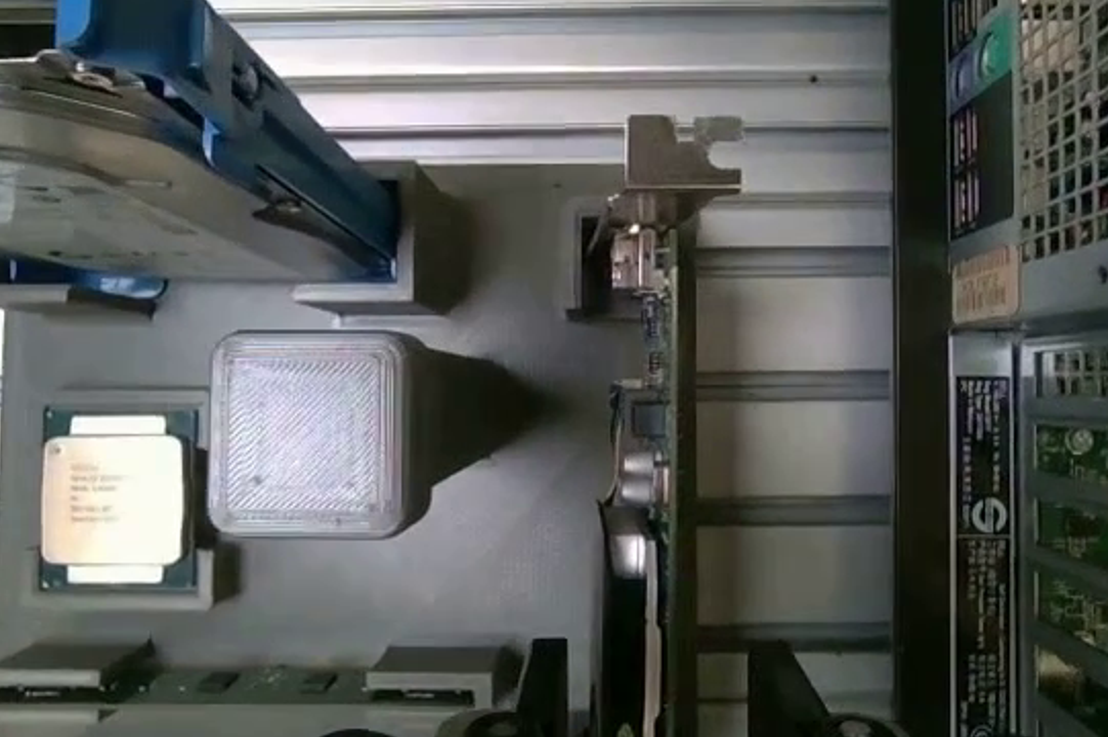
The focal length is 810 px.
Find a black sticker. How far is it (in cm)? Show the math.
Location: (982, 498)
Edge pixels: (957, 560), (1012, 560)
Size in pixels = 1012 − 957 = 55 px
Actual size ≈ 1.5 cm
Depth = focal length × actual size / size in pixels = 810 × 1.5 / 55 = 22.1 cm
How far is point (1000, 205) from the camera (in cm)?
20.7
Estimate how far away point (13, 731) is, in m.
0.24
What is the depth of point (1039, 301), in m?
0.18
